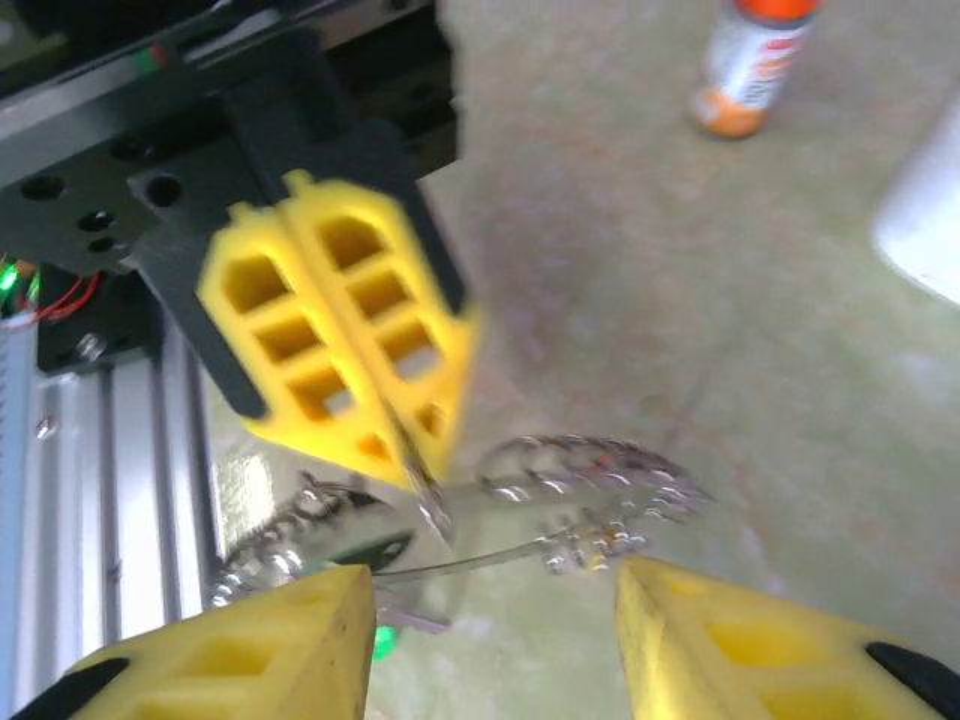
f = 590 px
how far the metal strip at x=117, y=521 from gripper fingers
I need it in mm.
approximately 297 millimeters

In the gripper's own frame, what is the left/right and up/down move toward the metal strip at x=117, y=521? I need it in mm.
left: 198 millimeters / down: 135 millimeters

